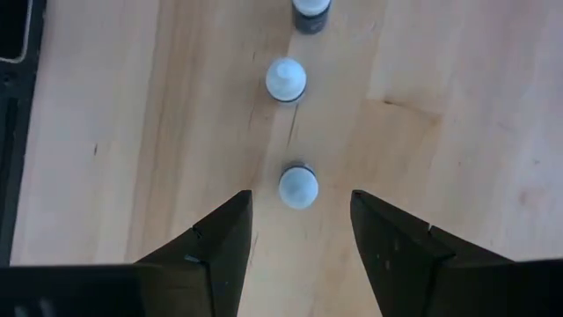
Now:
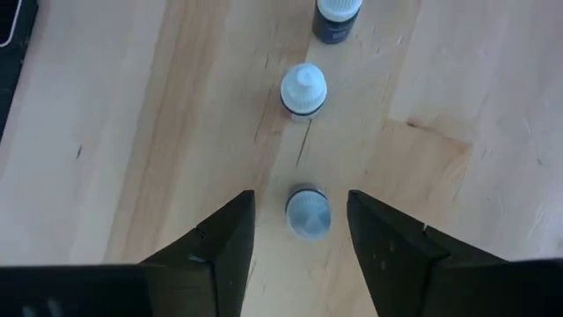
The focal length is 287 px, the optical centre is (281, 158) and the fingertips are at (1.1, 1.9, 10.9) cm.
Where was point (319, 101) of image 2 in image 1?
[300, 89]
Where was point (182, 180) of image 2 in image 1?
[188, 168]
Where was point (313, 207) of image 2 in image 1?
[302, 181]
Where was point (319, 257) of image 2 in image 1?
[310, 223]
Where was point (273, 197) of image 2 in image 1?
[268, 175]
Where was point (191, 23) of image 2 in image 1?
[182, 25]
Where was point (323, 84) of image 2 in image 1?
[302, 76]
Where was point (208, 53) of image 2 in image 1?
[200, 51]
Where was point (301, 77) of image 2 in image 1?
[281, 71]
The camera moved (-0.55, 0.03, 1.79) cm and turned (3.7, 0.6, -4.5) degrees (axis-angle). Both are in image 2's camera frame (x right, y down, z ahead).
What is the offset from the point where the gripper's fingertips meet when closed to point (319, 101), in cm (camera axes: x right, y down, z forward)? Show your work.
Same point in image 1: (300, 89)
Lens distortion: small
With the camera's turn undone = (300, 89) rotated by (-3.7, -0.6, 4.5) degrees = (301, 110)
Parallax in x = 301 - 319 = -18 px
Pixels from centre = 301 - 281 = 20 px
Depth = (focal length * move right - pixels from centre * move ahead) / parallax = (287 * (-0.55) - 20 * 1.79) / (-18) = (-157.85 - 35.8) / (-18) = -193.65 / (-18) = 10.8 cm
Right of the camera = (x - centre x) * depth / focal length = (319 - 281) * 10.8 / 287 = 1.4 cm
Down from the camera = (y - centre y) * depth / focal length = (101 - 158) * 10.8 / 287 = -2.1 cm
From the fingertips = (right, down, depth) - fingertips = (1.4, -2.1, 10.8) - (1.1, 1.9, 10.9) = (0.3, -4.0, -0.1) cm
Between the fingers? no
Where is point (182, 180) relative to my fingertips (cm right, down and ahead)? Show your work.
Same point in image 1: (188, 168)
Lens distortion: small
With the camera's turn undone = (188, 168) rotated by (-3.7, -0.6, 4.5) degrees = (183, 179)
Parallax in x = 183 - 182 = 1 px, too small to triangulate
Estimated depth ≈ 14.4 cm
Right of the camera = (x - centre x) * depth / focal length = (182 - 281) * 14.4 / 287 = -5.0 cm
Down from the camera = (y - centre y) * depth / focal length = (180 - 158) * 14.4 / 287 = 1.1 cm
From the fingertips = (right, down, depth) - fingertips = (-5.0, 1.1, 14.4) - (1.1, 1.9, 10.9) = (-6.1, -0.8, 3.5) cm
Between the fingers? no
